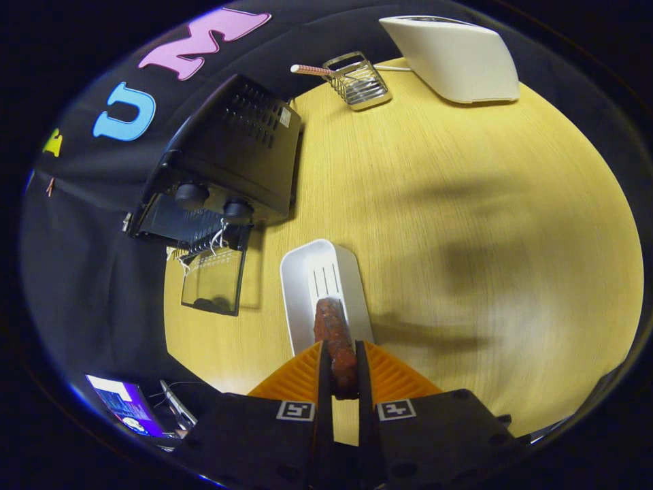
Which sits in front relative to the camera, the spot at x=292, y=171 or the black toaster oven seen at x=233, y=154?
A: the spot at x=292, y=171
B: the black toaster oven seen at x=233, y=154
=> B
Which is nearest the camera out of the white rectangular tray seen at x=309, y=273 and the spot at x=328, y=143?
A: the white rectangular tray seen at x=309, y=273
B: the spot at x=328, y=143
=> A
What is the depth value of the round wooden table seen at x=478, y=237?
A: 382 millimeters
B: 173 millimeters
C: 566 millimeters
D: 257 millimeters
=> B
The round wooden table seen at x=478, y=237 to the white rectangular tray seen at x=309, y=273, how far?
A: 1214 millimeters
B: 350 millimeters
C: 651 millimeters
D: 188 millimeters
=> D
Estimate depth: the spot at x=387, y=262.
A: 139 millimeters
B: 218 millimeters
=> B
